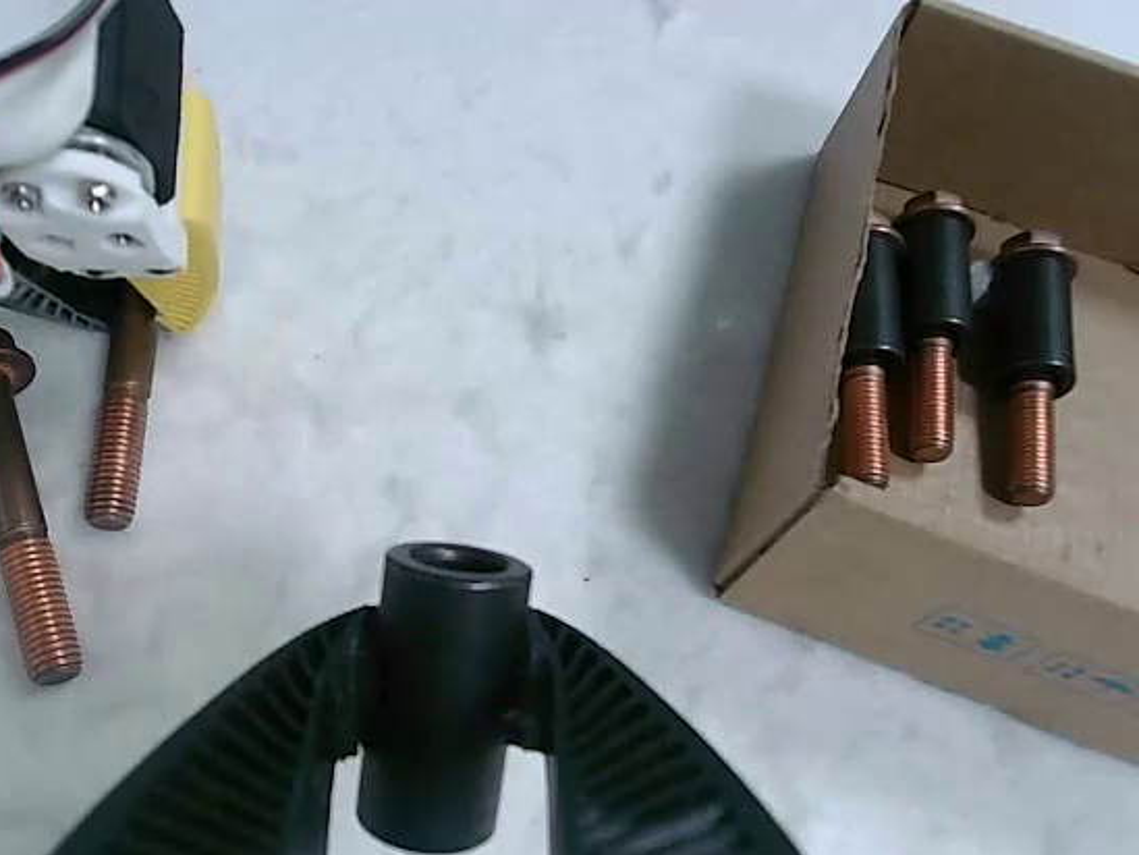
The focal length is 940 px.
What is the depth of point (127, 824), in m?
0.088
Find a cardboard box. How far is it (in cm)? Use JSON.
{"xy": [1003, 602], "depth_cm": 15.2}
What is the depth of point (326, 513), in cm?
20.3
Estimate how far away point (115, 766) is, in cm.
17.3
